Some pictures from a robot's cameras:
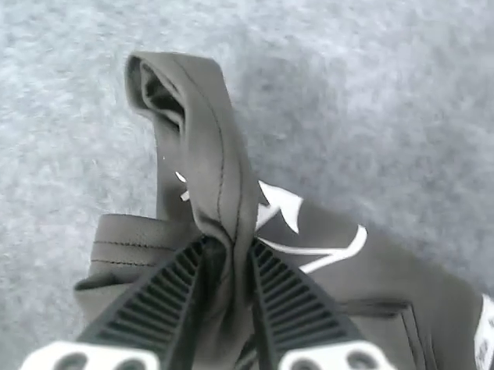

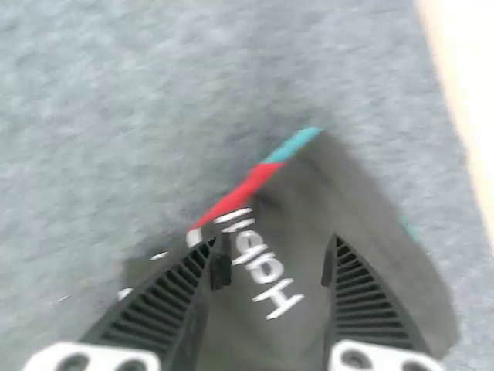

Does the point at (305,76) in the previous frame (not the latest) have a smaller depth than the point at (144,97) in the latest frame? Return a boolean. true
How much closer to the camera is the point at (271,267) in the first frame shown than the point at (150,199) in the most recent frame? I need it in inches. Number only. 4
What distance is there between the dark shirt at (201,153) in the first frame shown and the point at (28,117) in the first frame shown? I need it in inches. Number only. 6
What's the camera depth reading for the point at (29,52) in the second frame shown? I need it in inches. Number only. 8
